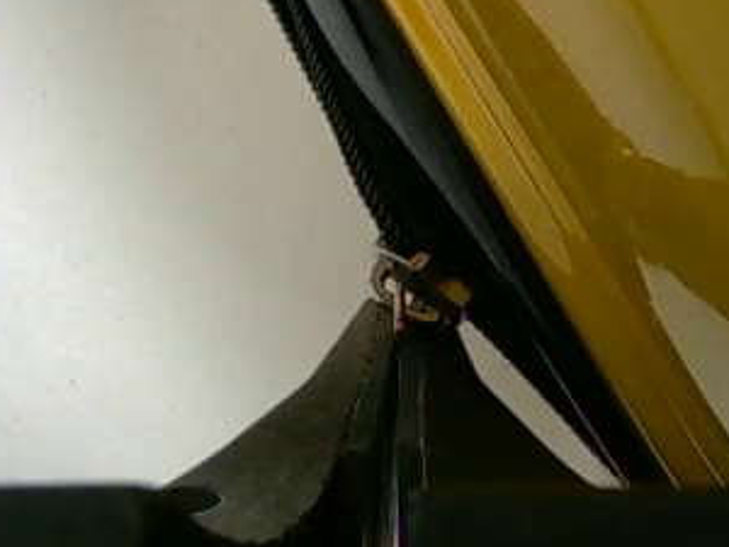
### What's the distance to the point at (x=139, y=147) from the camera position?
about 28.0 cm

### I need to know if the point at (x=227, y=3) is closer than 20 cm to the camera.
nope

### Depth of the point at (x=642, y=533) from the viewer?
about 3.3 cm

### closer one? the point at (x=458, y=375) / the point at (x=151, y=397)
the point at (x=458, y=375)

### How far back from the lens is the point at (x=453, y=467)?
about 8.4 cm

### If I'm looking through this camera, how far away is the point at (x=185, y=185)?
about 27.6 cm

